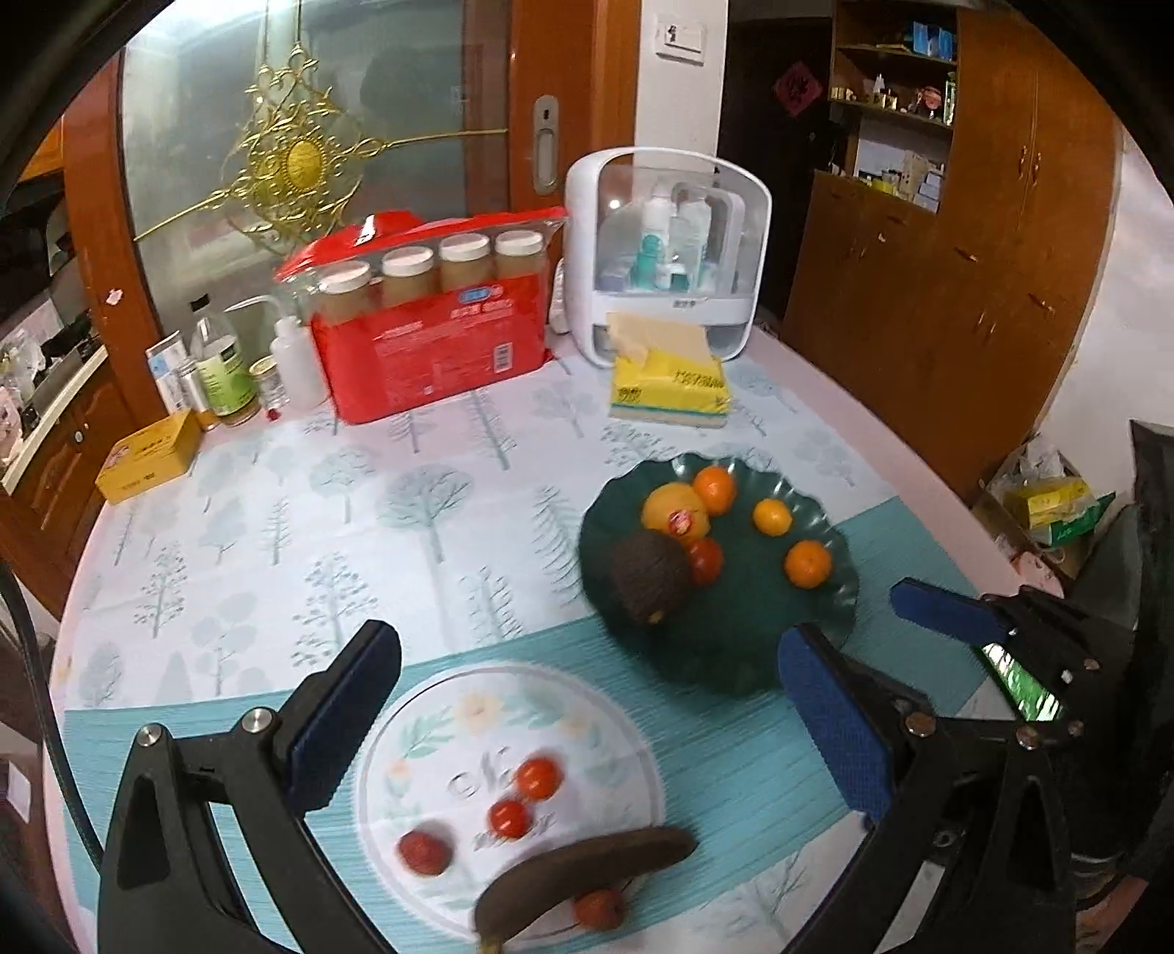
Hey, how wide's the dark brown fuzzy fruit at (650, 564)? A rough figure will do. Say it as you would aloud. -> fifty-three millimetres
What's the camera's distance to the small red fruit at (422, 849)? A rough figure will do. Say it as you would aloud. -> one hundred eighty-five millimetres
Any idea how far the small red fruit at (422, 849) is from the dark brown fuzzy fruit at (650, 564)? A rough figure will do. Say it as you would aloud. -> two hundred thirty-four millimetres
